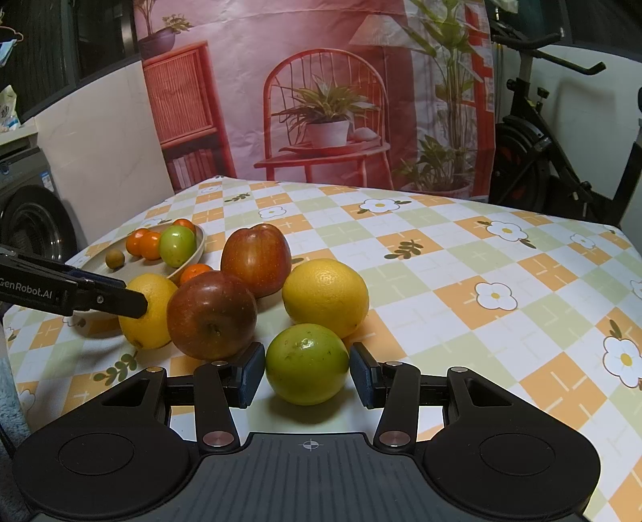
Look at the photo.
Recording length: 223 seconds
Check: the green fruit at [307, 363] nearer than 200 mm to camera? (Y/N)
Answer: Y
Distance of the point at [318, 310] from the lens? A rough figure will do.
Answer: 184 mm
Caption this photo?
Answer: Gripper facing fruit on a checkered table
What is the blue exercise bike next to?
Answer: The exercise bike is black, not blue, and it stands next to the printed backdrop.
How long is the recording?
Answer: The recording is 223 seconds long.
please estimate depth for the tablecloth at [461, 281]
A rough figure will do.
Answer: 244 mm
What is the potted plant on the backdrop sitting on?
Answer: It is sitting on a red chair.
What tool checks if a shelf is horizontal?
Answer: A spirit level
